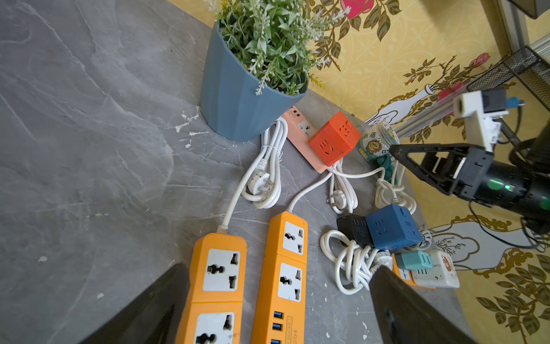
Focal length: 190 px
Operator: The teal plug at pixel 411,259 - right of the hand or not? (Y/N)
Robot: Y
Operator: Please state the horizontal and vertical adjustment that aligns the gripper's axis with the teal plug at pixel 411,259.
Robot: It's 25.0 cm to the right and 21.7 cm down in the gripper's frame.
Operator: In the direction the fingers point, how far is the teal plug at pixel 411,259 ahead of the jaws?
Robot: Looks like 18.2 cm.
